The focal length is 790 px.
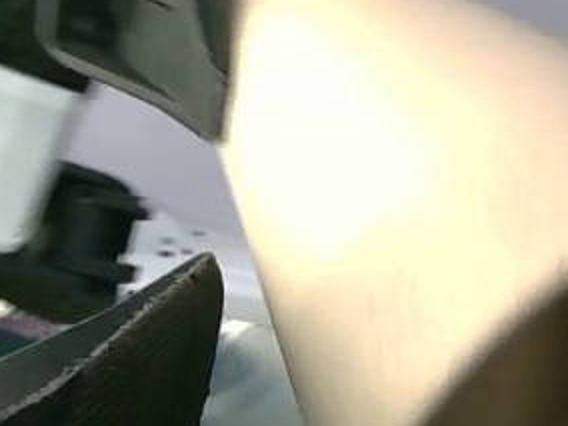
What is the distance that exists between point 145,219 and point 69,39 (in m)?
0.359

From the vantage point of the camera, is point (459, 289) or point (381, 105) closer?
point (459, 289)

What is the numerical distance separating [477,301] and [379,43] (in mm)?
59

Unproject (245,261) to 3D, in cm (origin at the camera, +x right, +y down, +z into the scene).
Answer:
(-2.5, 3.3, 56.4)

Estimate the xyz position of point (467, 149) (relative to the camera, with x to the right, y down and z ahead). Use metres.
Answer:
(0.024, -0.008, 0.100)

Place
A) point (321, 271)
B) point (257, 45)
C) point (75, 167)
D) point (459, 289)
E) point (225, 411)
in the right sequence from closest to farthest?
point (459, 289) → point (321, 271) → point (257, 45) → point (75, 167) → point (225, 411)

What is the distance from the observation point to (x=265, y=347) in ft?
3.079

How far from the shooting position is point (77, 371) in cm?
9.7

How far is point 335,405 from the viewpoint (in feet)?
0.342

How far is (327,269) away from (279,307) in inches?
0.75

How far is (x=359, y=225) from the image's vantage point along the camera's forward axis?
4.29 inches

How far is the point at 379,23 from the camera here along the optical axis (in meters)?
0.134

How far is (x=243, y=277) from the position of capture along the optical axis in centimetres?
55.3

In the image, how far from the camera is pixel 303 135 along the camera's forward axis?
13.1 centimetres

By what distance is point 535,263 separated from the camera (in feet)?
0.268

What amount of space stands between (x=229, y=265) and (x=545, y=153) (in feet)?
1.554

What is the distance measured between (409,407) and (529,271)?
0.067 ft

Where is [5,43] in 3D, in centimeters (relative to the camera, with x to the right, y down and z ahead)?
(-11.5, -7.2, 35.0)

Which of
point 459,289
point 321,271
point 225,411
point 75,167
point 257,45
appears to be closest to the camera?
point 459,289

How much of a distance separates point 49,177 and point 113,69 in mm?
262

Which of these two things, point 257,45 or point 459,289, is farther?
point 257,45

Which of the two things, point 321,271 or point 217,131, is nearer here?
point 321,271

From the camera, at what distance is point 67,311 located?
1.780 ft
